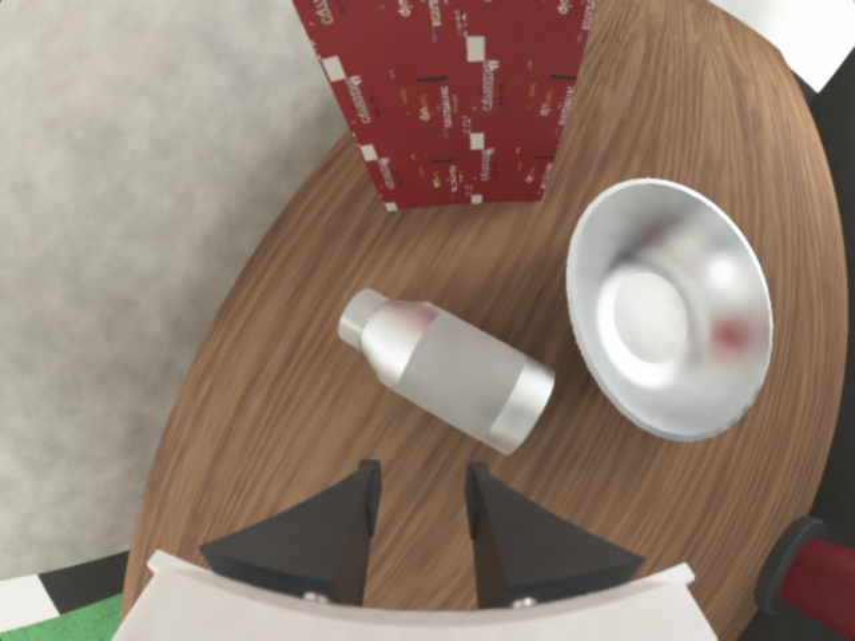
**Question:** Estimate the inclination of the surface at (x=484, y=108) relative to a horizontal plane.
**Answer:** approximately 90 degrees

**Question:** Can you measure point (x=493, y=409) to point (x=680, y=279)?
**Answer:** approximately 155 mm

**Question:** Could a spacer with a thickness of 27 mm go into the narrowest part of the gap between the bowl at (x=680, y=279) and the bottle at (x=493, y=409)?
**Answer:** no

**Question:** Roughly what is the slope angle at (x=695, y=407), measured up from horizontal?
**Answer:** approximately 56 degrees

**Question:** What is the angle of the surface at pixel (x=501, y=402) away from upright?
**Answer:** approximately 82 degrees

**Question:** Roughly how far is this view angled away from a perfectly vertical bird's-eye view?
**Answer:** approximately 15 degrees

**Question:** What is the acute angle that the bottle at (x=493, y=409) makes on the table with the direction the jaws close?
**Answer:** approximately 29 degrees

